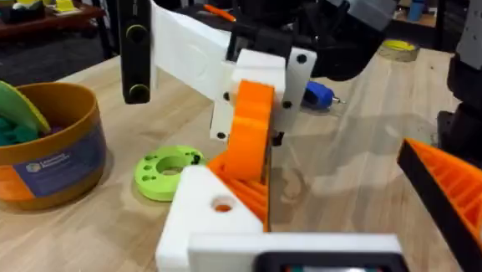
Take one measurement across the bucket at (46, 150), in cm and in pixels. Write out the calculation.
True size ≈ 15.6 cm
Edges: (51, 83), (51, 207)
Apparent size = 207 - 83 = 124 px
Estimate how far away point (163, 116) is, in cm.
51.3
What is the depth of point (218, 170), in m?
0.168
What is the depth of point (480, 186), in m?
0.133
